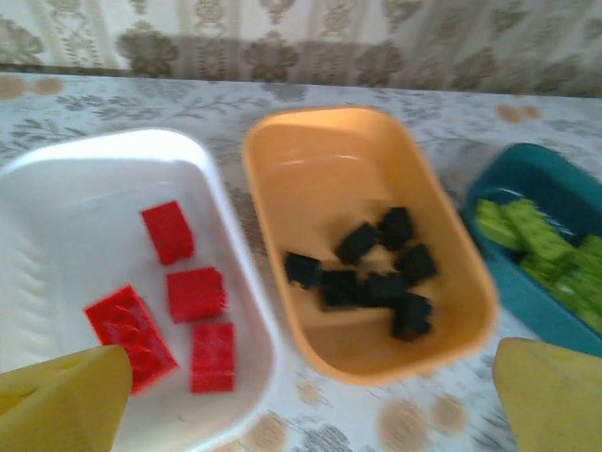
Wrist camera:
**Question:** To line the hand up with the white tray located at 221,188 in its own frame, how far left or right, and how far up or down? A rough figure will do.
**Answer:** Aligning the claw with the white tray located at 221,188 in the gripper's own frame takes 7 centimeters to the left and 3 centimeters down.

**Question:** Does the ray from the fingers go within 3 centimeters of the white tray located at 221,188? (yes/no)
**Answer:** No.

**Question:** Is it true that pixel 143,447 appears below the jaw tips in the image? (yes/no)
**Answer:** Yes.

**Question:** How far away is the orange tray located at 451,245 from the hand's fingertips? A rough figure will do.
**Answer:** Looks like 25 centimeters.

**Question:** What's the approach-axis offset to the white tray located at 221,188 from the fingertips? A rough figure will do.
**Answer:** Still 20 centimeters.

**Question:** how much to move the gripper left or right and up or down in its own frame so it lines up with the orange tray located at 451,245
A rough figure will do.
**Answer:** It's 12 centimeters to the right and 8 centimeters down in the gripper's frame.

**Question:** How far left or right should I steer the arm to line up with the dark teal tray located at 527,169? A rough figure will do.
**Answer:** I'd say 24 centimeters to the right.

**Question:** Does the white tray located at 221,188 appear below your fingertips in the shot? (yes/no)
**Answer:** No.

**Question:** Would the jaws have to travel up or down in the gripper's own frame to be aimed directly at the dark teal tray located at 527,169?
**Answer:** You'd move down.

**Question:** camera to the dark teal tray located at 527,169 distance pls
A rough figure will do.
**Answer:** 39 centimeters or so.

